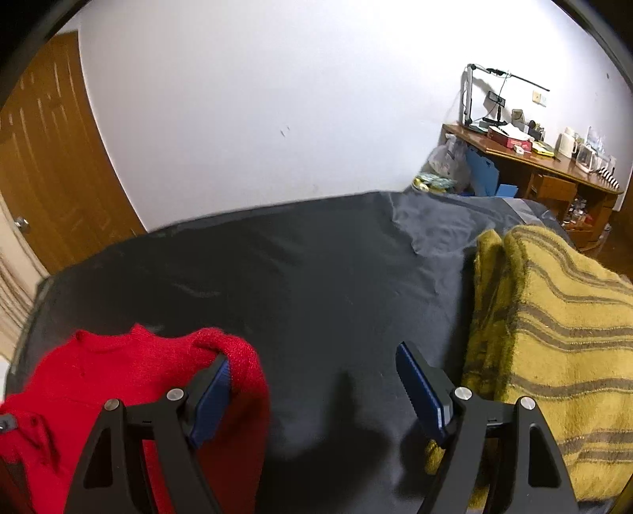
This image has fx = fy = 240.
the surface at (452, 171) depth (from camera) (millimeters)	1226
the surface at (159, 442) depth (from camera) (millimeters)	45
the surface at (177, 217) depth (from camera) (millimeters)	1457
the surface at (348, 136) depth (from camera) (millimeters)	1199
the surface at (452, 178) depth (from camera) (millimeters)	1243
